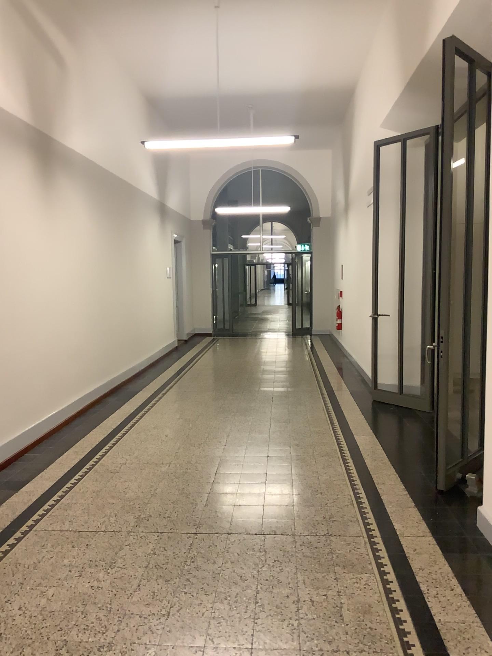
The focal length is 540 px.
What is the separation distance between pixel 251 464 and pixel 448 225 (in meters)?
2.35

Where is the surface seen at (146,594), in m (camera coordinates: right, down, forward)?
(-0.48, 1.32, 2.63)

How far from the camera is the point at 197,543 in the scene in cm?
312

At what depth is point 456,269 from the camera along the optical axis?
12.3ft

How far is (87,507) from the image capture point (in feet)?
11.8

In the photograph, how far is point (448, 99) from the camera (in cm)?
401

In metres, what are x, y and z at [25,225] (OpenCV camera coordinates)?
(-1.97, -0.86, 4.89)

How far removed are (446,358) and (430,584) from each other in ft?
5.25

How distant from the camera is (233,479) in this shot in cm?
409

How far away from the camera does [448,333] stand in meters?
3.79

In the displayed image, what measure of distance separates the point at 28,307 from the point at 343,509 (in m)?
3.26

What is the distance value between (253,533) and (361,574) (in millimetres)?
709

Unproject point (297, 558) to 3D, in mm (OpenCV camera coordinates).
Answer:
(283, 1287, 2947)

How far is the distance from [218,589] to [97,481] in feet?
5.50

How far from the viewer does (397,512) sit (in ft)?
11.4

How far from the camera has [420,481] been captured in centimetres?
399

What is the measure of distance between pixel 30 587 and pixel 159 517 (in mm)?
913

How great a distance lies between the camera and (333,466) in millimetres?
4320
